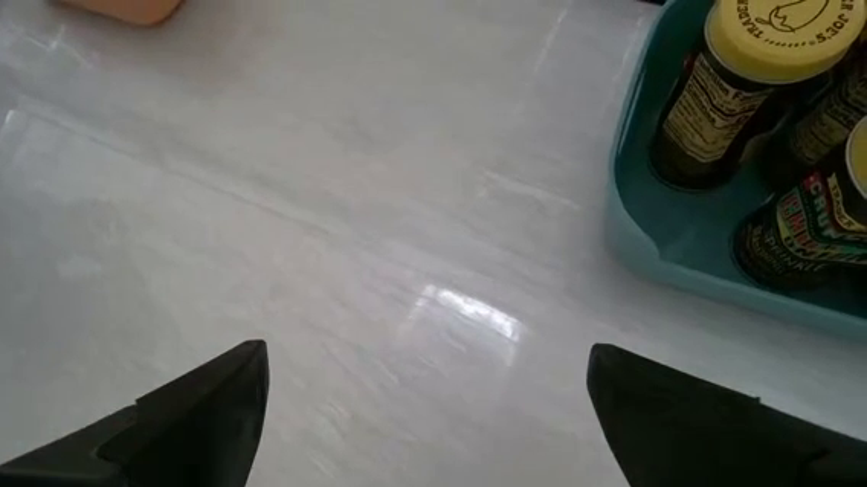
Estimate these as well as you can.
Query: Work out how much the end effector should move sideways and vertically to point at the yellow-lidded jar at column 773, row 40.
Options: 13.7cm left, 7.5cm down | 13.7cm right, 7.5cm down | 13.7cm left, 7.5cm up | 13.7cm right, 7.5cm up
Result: 13.7cm right, 7.5cm up
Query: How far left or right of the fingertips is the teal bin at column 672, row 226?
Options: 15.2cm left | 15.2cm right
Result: 15.2cm right
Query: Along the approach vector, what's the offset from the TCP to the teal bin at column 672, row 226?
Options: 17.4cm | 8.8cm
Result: 17.4cm
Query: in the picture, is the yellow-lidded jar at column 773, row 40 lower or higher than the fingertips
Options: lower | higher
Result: higher
